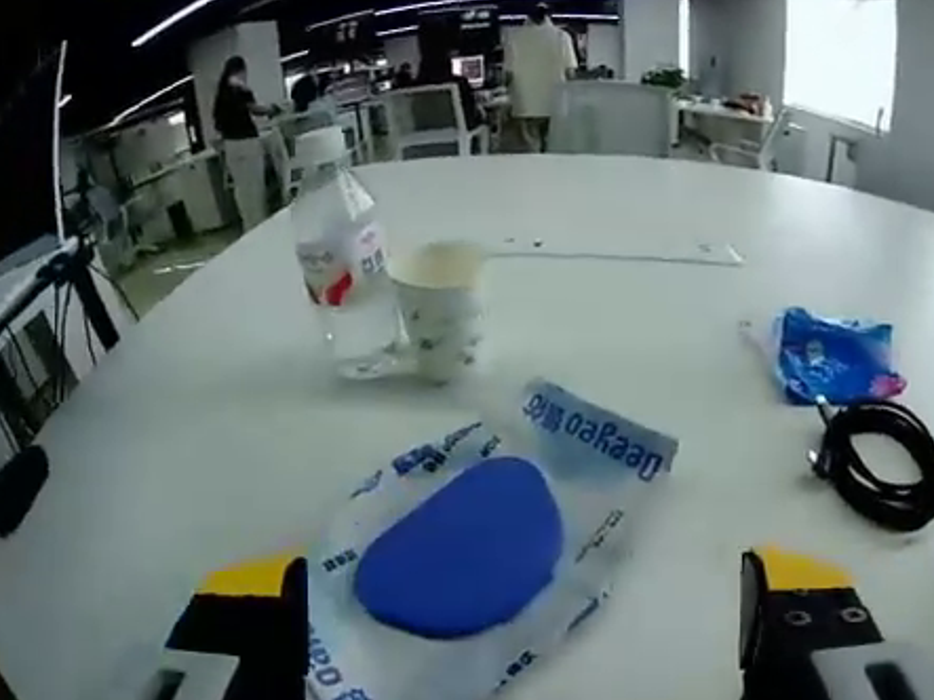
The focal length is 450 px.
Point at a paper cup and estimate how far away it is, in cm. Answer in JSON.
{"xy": [437, 279], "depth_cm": 26.8}
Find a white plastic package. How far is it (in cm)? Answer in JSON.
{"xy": [386, 686], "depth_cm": 14.2}
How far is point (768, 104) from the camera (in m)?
2.75
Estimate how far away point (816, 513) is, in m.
0.20
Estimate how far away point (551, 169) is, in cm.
82.3
